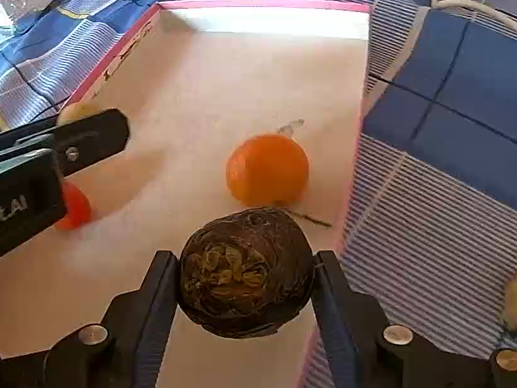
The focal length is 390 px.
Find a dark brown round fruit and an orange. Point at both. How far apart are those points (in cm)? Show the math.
Dark brown round fruit: pixel (246, 272), depth ≈ 10.4 cm
Orange: pixel (268, 168), depth ≈ 17.9 cm
Offset in the image plane ≈ 2.8 cm
Depth offset = 17.9 - 10.4 = 7.5 cm
Straight-line distance = √(offset in the image plane² + depth offset²) = √(2.8² + 7.5²) = 8.0 cm
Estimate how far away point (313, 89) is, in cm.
25.3
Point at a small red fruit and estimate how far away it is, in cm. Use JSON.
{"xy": [76, 208], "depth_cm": 20.7}
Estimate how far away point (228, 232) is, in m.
0.112
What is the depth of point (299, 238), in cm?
11.4
